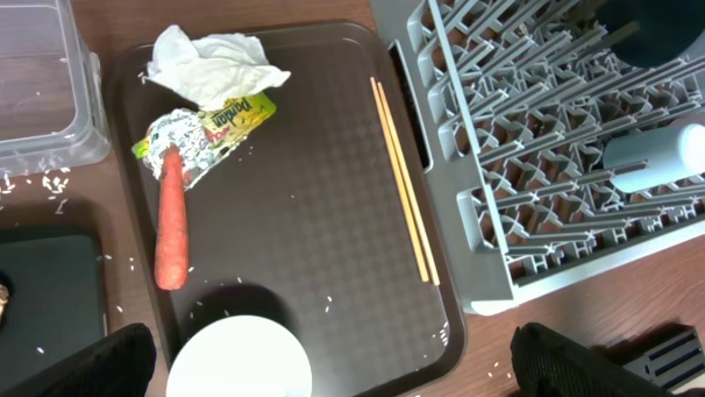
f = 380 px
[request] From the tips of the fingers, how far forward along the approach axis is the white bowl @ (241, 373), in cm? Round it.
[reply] 18 centimetres.
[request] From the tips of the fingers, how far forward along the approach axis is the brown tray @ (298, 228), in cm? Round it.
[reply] 27 centimetres.
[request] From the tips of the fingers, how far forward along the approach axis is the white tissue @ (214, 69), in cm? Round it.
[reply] 32 centimetres.
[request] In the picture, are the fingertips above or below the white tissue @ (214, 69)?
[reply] Below.
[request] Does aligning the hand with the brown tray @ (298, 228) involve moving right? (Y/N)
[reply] N.
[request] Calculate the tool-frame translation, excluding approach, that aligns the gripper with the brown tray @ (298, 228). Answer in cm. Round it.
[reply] Left: 4 centimetres; down: 12 centimetres.
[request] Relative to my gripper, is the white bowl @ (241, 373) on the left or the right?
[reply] Left.
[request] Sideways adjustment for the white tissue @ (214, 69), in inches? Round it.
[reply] Left: 5 inches.
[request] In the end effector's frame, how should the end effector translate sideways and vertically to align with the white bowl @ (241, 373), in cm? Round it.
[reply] Left: 9 centimetres; down: 22 centimetres.
